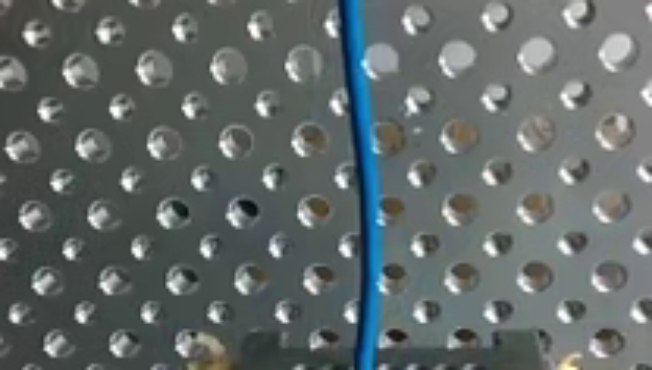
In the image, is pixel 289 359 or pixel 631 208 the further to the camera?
pixel 631 208

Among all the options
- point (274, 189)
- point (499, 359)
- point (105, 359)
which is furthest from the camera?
point (105, 359)

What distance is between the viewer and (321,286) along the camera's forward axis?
26.9 cm

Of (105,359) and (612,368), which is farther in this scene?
(105,359)

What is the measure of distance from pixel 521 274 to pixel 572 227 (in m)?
0.020

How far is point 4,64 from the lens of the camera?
0.863ft

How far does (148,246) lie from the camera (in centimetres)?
27.3

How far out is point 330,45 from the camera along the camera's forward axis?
9.77 inches

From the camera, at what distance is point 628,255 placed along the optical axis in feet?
0.826

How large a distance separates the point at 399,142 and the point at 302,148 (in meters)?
0.026

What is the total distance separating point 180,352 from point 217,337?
0.013 meters

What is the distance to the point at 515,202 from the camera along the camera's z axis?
0.252 meters

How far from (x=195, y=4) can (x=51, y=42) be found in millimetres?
41

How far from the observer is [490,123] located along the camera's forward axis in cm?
24.8

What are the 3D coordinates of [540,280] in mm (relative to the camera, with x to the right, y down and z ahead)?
(60, 27, 260)

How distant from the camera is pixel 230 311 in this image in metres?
0.274

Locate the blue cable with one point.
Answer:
(368, 186)

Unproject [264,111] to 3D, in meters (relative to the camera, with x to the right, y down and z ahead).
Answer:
(-0.016, -0.020, 0.257)
